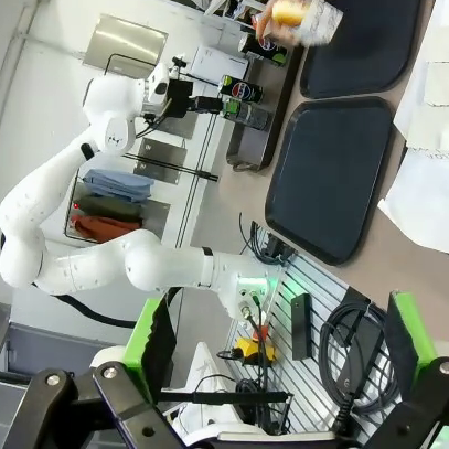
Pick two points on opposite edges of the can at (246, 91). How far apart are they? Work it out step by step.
Physical size ≈ 11.6 cm
Endpoints: (221, 83), (262, 96)
Size in pixels = √((262 - 221)² + (96 - 83)²) = 43 px
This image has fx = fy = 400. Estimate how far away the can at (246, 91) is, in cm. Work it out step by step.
Depth = focal length · physical size / size in pixels = 400 · 11.6 / 43 = 107.9 cm
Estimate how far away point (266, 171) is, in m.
0.931
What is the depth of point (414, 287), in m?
0.446
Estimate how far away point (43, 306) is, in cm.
423.0
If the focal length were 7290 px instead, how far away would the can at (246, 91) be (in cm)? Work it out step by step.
Depth = focal length · physical size / size in pixels = 7290 · 11.6 / 43 = 1966.6 cm
